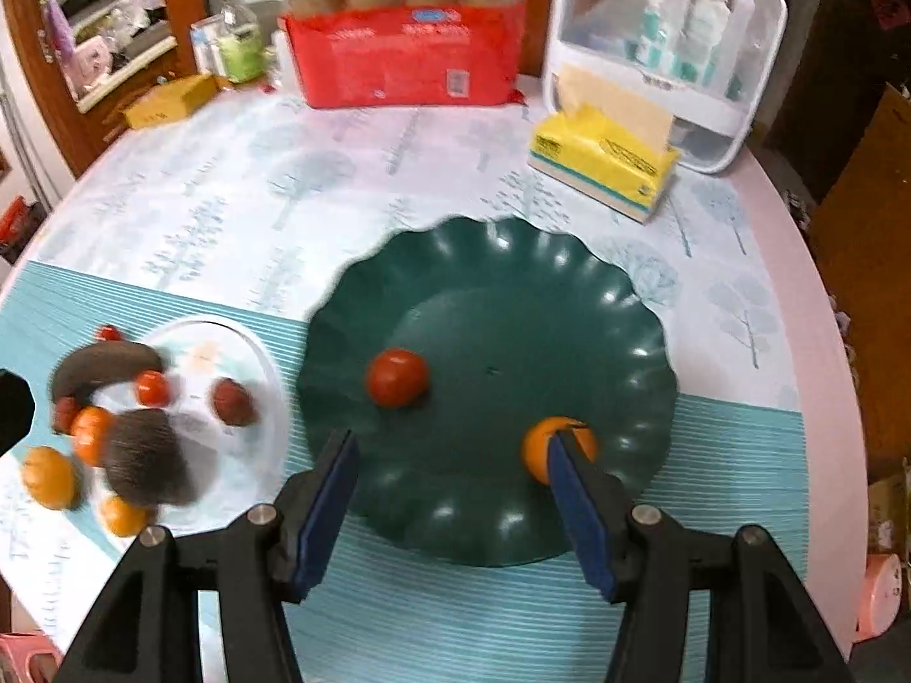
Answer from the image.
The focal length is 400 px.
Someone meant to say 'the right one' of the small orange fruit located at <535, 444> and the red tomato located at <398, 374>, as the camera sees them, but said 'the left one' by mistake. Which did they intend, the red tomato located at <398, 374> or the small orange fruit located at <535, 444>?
the small orange fruit
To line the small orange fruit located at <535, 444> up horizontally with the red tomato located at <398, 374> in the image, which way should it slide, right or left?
left
